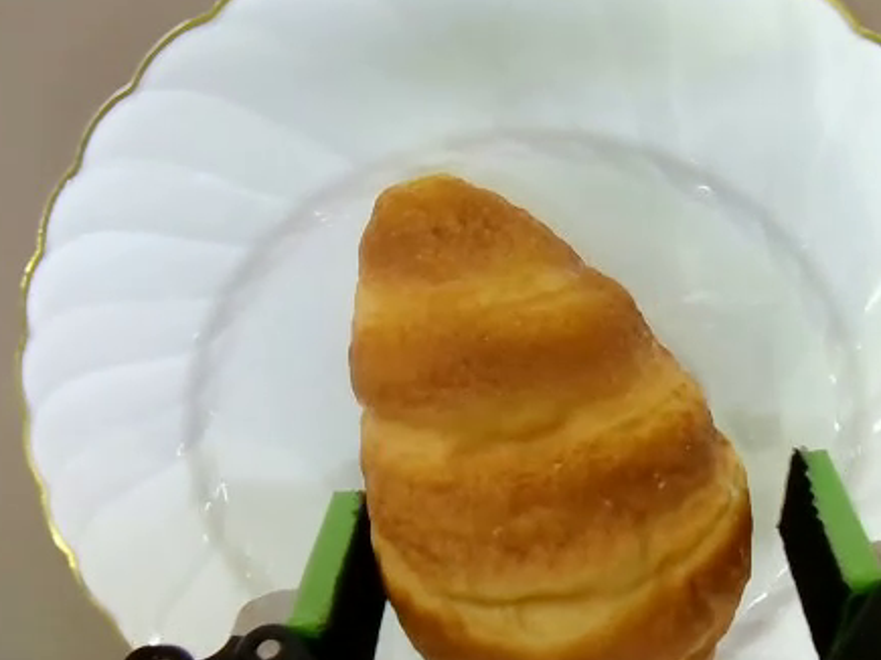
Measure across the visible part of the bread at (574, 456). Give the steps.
Physical span ≈ 6.5 cm
Opposite edges: (366, 484), (727, 437)
Span in the image = sqrt((727 - 366)^2 + (484 - 437)^2) = 364 px
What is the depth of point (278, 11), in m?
0.114
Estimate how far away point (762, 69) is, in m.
0.119
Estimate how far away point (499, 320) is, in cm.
11.1
